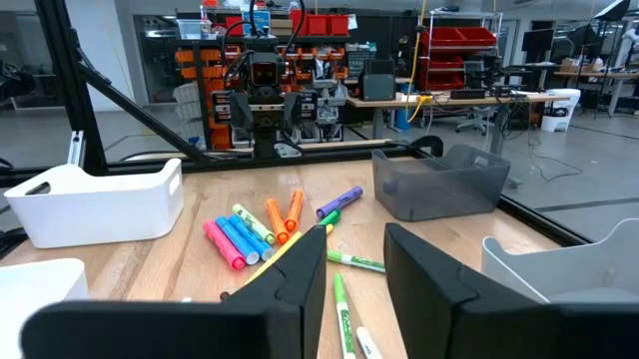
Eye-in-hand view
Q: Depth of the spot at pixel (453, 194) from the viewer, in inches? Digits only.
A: 18.8
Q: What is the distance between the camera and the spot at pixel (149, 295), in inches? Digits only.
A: 13.5
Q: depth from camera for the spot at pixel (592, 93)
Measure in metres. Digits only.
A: 4.361
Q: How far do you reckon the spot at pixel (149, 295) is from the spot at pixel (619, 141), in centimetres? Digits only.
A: 505.8
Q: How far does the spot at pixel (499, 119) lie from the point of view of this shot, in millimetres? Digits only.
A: 2749
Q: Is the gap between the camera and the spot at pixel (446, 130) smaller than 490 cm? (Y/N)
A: Y
